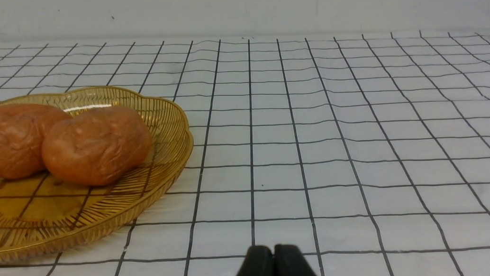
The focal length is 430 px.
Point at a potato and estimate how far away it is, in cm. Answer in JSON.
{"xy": [97, 144], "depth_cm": 35.6}
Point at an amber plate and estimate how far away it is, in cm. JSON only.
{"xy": [19, 220], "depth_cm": 35.4}
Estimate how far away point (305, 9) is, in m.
0.720
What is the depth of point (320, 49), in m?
0.683
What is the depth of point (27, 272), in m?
0.307
